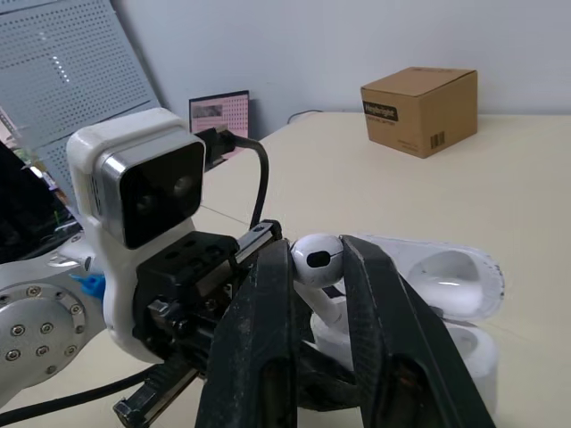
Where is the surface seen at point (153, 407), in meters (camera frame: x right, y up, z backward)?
(-0.053, -0.077, -0.138)

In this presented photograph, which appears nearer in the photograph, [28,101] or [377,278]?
[377,278]

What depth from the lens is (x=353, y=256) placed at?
0.086 metres

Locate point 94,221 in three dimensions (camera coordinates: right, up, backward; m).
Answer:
(-0.074, -0.003, -0.135)

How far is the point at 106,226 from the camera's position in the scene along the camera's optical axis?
13.4 centimetres

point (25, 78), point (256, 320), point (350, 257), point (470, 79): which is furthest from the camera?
point (25, 78)

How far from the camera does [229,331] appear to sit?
65mm

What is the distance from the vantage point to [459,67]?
1.856 ft

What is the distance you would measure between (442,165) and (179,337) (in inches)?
17.47

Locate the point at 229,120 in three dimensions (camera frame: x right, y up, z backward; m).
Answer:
(-0.168, 0.280, -1.045)

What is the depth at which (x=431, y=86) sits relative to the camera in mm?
471

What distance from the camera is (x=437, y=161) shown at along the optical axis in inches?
19.15

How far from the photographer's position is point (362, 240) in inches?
3.76

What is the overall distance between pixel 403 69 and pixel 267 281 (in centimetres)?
59.8

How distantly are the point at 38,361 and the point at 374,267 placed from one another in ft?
0.626

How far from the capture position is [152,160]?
0.409ft

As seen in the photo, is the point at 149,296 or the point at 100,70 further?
the point at 100,70

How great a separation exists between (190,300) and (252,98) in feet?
3.016

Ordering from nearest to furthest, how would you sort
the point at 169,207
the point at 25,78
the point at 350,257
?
the point at 350,257
the point at 169,207
the point at 25,78

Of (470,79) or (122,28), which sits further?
(122,28)

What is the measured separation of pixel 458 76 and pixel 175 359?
1.638 feet

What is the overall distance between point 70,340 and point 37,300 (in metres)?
0.030

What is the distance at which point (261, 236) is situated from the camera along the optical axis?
0.597 ft
